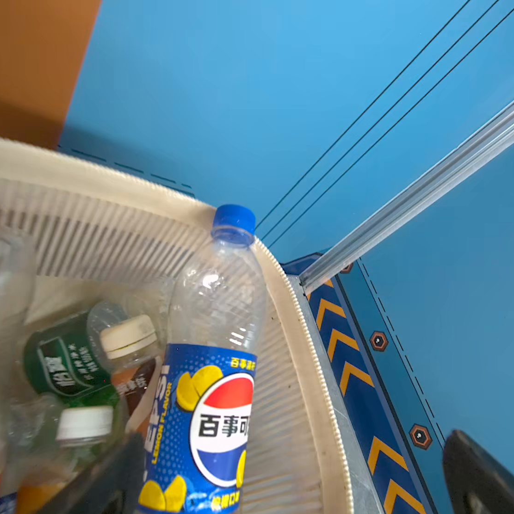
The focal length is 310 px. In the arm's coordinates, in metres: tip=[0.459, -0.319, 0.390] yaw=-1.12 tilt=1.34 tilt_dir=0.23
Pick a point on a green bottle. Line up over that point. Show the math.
Green bottle: pixel (68, 366)
Spot straight below the gripper: (149, 509)
Gap right in the image ≈ -0.050 m
Gap up in the image ≈ 0.089 m
Image right, in the arm's axes = (cos(yaw), sin(yaw)) = (cos(-1.12), sin(-1.12)) = (0.436, -0.900)
Image up, in the arm's axes = (-sin(yaw), cos(yaw)) = (0.900, 0.436)
Move = gap right · image right + gap up · image up = -0.050 · (0.436, -0.900) + 0.089 · (0.900, 0.436) = (0.058, 0.084) m
New position = tip + move = (0.459, -0.319) + (0.058, 0.084) = (0.517, -0.235) m
Length of the move = √(0.058² + 0.084²) = 0.102 m
Lined up to begin with (within 0.02 m)? 0.102 ≥ 0.02, so no
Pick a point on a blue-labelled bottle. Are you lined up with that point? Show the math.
Blue-labelled bottle: pixel (208, 422)
Spot straight below the gripper: (149, 509)
Gap right in the image ≈ 0.012 m
Gap up in the image ≈ 0.033 m
Image right, in the arm's axes = (cos(yaw), sin(yaw)) = (cos(-1.12), sin(-1.12)) = (0.436, -0.900)
Image up, in the arm's axes = (-sin(yaw), cos(yaw)) = (0.900, 0.436)
Move = gap right · image right + gap up · image up = 0.012 · (0.436, -0.900) + 0.033 · (0.900, 0.436) = (0.035, 0.004) m
New position = tip + move = (0.459, -0.319) + (0.035, 0.004) = (0.494, -0.315) m
Length of the move = √(0.035² + 0.004²) = 0.035 m
Lined up (within 0.02 m)? 0.035 ≥ 0.02, so no
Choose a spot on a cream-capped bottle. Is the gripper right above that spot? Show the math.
Cream-capped bottle: pixel (128, 337)
Spot straight below the gripper: (149, 509)
Gap right in the image ≈ -0.028 m
Gap up in the image ≈ 0.100 m
Image right, in the arm's axes = (cos(yaw), sin(yaw)) = (cos(-1.12), sin(-1.12)) = (0.436, -0.900)
Image up, in the arm's axes = (-sin(yaw), cos(yaw)) = (0.900, 0.436)
Move = gap right · image right + gap up · image up = -0.028 · (0.436, -0.900) + 0.100 · (0.900, 0.436) = (0.078, 0.069) m
New position = tip + move = (0.459, -0.319) + (0.078, 0.069) = (0.537, -0.250) m
Length of the move = √(0.078² + 0.069²) = 0.104 m
Lined up (within 0.02 m)? 0.104 ≥ 0.02, so no
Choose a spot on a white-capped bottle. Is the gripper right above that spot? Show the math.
White-capped bottle: pixel (85, 426)
Spot straight below the gripper: (149, 509)
Gap right in the image ≈ -0.029 m
Gap up in the image ≈ 0.046 m
Image right, in the arm's axes = (cos(yaw), sin(yaw)) = (cos(-1.12), sin(-1.12)) = (0.436, -0.900)
Image up, in the arm's axes = (-sin(yaw), cos(yaw)) = (0.900, 0.436)
Move = gap right · image right + gap up · image up = -0.029 · (0.436, -0.900) + 0.046 · (0.900, 0.436) = (0.029, 0.046) m
New position = tip + move = (0.459, -0.319) + (0.029, 0.046) = (0.488, -0.273) m
Length of the move = √(0.029² + 0.046²) = 0.054 m
Lined up (within 0.02 m)? 0.054 ≥ 0.02, so no
